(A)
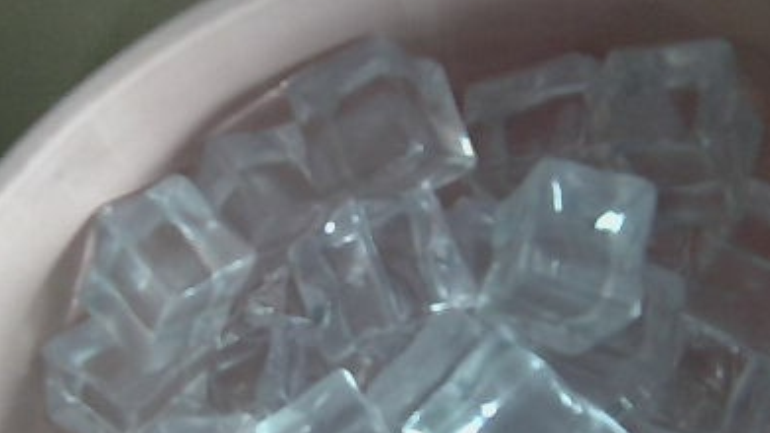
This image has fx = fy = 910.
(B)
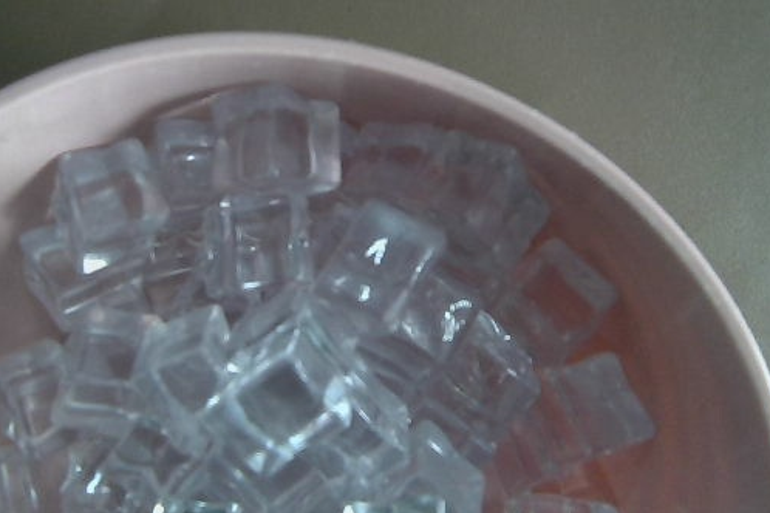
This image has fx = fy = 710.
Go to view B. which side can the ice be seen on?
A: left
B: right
A
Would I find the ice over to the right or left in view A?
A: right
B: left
A
